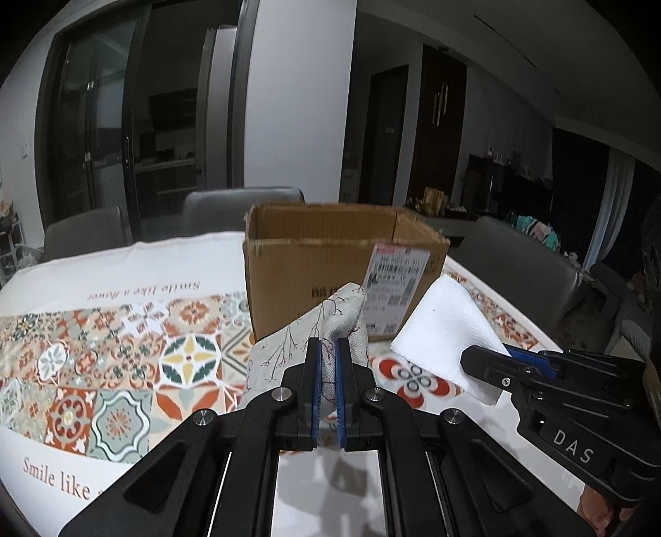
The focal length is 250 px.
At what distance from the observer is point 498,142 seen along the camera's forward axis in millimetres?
2452

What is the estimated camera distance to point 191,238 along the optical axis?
23.75 inches

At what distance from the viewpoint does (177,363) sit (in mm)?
270

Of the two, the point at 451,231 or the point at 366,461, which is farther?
the point at 451,231

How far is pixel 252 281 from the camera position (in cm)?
25.0

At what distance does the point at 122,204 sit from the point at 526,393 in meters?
1.857

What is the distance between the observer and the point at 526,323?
1.250 ft

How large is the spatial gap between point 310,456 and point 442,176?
2972mm

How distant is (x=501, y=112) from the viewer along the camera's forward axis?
7.305ft

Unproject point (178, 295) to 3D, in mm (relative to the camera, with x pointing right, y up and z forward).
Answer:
(-261, -25, 389)

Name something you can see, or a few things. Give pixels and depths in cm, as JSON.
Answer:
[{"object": "table", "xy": [124, 264], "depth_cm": 46.2}, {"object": "white cloth", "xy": [444, 326], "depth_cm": 15.1}, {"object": "grey floral-print cloth", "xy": [331, 318], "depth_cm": 13.9}, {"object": "open cardboard box", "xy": [331, 252], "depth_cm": 24.8}]

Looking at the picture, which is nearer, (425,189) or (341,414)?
(341,414)

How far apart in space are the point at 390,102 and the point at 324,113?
1.939 meters

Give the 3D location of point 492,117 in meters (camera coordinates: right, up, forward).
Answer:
(2.117, 2.096, 2.243)

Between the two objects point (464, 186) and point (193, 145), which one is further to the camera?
point (193, 145)

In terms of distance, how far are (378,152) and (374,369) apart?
3.342 m

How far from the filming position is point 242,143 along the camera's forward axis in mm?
1188

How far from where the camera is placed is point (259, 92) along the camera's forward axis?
1.054 m
